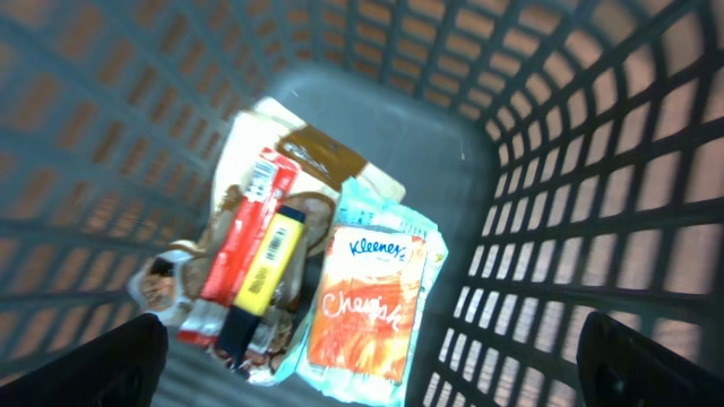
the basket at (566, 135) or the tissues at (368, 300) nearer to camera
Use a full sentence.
Of the basket at (566, 135) and the tissues at (368, 300), the one in front from the camera's view is the tissues.
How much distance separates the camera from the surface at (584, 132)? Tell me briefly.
The surface at (584, 132) is at a depth of 22.3 cm.
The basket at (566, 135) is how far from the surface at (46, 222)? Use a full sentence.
The estimated distance from the basket at (566, 135) to the surface at (46, 222) is 30.4 cm.
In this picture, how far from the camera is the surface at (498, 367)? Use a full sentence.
The distance from the camera to the surface at (498, 367) is 22.0 cm.
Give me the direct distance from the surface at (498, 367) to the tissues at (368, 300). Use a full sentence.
Going straight from the surface at (498, 367) to the tissues at (368, 300) covers 9.6 cm.
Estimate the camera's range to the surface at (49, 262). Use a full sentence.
In this image, the depth of the surface at (49, 262) is roughly 19.1 cm.
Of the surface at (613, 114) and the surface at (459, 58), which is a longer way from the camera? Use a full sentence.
Comparing how far the surface at (613, 114) and the surface at (459, 58) are from the camera, the farther is the surface at (459, 58).
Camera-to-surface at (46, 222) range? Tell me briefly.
The surface at (46, 222) is at a depth of 18.2 cm.
